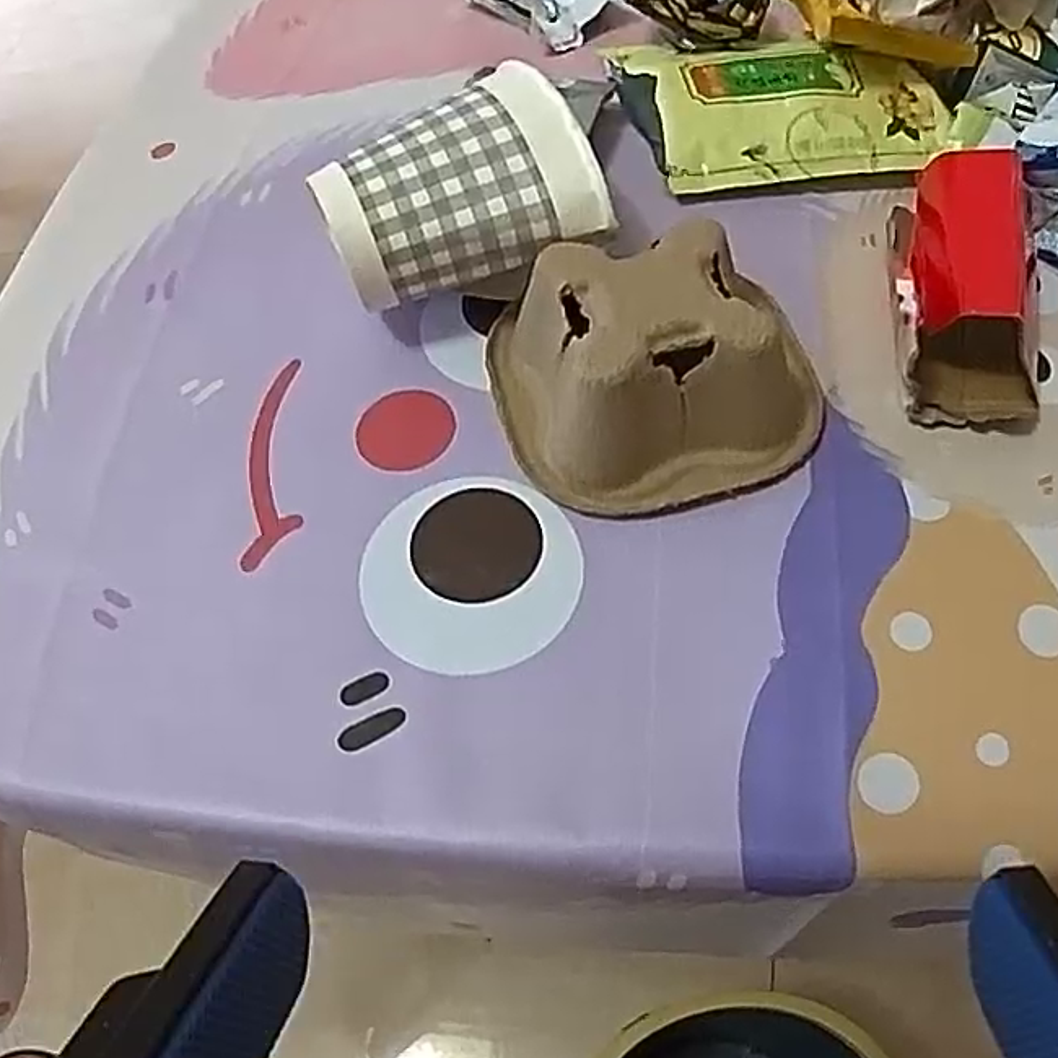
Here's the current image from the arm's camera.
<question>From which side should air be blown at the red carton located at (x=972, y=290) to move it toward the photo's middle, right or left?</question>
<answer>Right.</answer>
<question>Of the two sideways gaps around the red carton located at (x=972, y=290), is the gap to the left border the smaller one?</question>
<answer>No.</answer>
